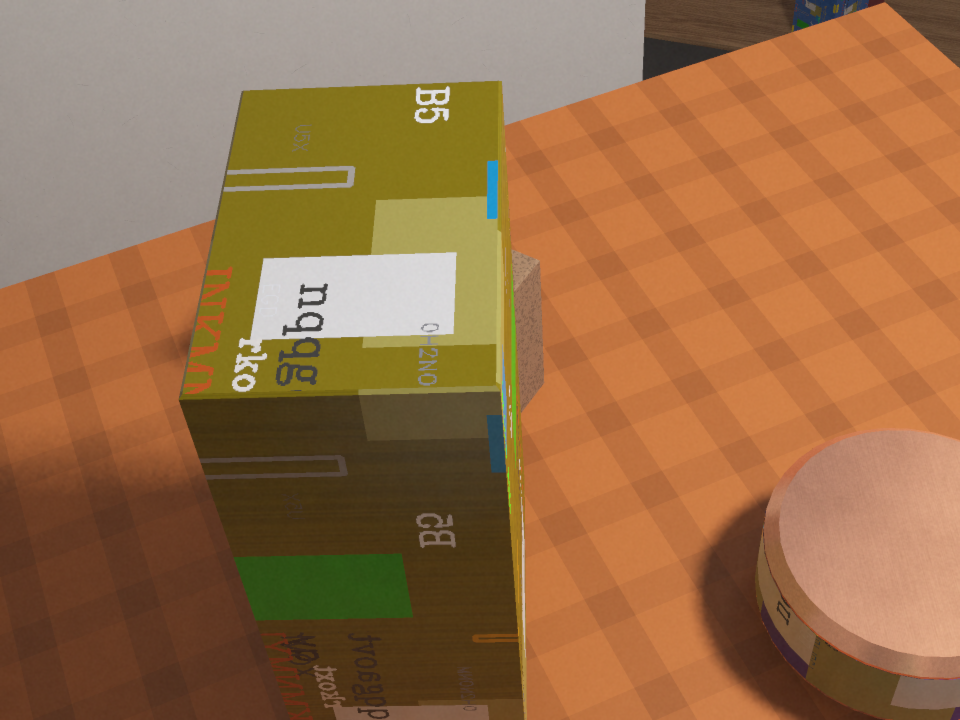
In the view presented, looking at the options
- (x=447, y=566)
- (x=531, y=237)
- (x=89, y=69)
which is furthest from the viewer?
(x=89, y=69)

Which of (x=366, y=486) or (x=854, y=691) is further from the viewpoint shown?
(x=854, y=691)

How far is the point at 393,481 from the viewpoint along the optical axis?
291 millimetres

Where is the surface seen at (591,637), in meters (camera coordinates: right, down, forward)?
(0.034, 0.084, 0.416)

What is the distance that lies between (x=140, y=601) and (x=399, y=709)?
4.28 inches

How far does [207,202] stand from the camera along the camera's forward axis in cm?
85.3

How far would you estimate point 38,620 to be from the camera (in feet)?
1.416

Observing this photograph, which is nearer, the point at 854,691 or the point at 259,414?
the point at 259,414

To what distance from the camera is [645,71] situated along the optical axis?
1820mm

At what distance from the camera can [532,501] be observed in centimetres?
45.1

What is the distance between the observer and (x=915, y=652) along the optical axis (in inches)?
14.50

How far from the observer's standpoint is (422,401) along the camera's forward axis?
10.67 inches

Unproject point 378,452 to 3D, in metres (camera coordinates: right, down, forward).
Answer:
(-0.021, 0.019, 0.284)

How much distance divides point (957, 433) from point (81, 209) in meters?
0.547

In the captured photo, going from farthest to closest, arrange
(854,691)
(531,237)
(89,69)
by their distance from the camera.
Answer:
(89,69), (531,237), (854,691)

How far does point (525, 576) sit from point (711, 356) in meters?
0.111

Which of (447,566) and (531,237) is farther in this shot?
(531,237)

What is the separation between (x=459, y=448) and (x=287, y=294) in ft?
0.159

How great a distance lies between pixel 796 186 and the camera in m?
0.543

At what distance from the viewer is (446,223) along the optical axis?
30.0 cm

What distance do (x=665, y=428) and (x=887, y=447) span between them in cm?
8.0

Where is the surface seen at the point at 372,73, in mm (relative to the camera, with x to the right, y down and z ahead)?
(-65, -174, 836)

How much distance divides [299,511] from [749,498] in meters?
0.194
